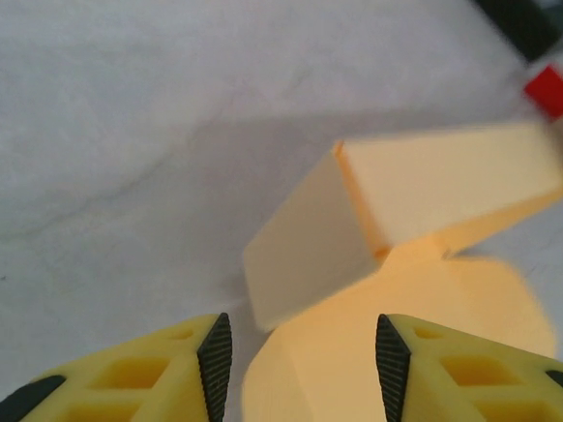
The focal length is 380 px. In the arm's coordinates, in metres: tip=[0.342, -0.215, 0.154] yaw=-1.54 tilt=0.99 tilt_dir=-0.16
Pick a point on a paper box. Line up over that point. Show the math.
Paper box: at (383, 209)
Spot straight below the gripper: (236, 371)
Offset right in the picture ≈ 0.030 m
Offset up in the picture ≈ 0.040 m
Picture right, in the arm's axes = (cos(yaw), sin(yaw)) = (cos(-1.54), sin(-1.54)) = (0.031, -1.000)
Picture up, in the arm's axes = (-sin(yaw), cos(yaw)) = (1.000, 0.031)
Move = offset right · picture right + offset up · picture up = 0.030 · (0.031, -1.000) + 0.040 · (1.000, 0.031) = (0.041, -0.029) m
New position = tip + move = (0.342, -0.215) + (0.041, -0.029) = (0.383, -0.244) m
Length of the move = √(0.041² + (-0.029)²) = 0.050 m
Lined up already (within 0.02 m)? 0.050 ≥ 0.02, so no
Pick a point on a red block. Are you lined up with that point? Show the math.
Red block: at (559, 91)
Spot straight below the gripper: (236, 371)
Offset right in the picture ≈ 0.282 m
Offset up in the picture ≈ 0.238 m
Picture right, in the arm's axes = (cos(yaw), sin(yaw)) = (cos(-1.54), sin(-1.54)) = (0.031, -1.000)
Picture up, in the arm's axes = (-sin(yaw), cos(yaw)) = (1.000, 0.031)
Move = offset right · picture right + offset up · picture up = 0.282 · (0.031, -1.000) + 0.238 · (1.000, 0.031) = (0.247, -0.275) m
New position = tip + move = (0.342, -0.215) + (0.247, -0.275) = (0.589, -0.490) m
Length of the move = √(0.247² + (-0.275)²) = 0.370 m
Lined up (within 0.02 m)? 0.370 ≥ 0.02, so no
